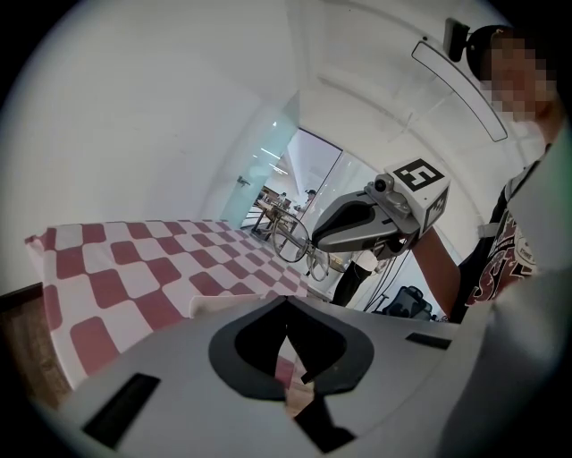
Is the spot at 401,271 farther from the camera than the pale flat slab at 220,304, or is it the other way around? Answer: The farther one is the spot at 401,271.
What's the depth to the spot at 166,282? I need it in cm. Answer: Somewhere near 23.4 cm.
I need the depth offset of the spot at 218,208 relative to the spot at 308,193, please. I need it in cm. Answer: Roughly -76.5 cm.
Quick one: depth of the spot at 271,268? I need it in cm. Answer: Looks like 58.5 cm.
